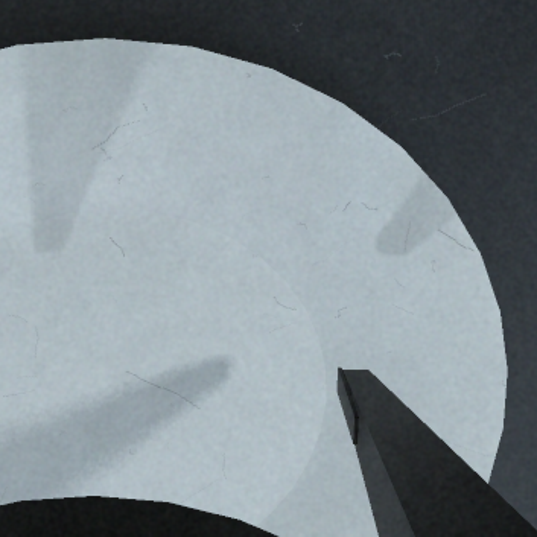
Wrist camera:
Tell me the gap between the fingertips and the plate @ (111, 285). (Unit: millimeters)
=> 32
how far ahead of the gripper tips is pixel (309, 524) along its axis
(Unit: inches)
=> 1.5
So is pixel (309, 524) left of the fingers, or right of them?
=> right
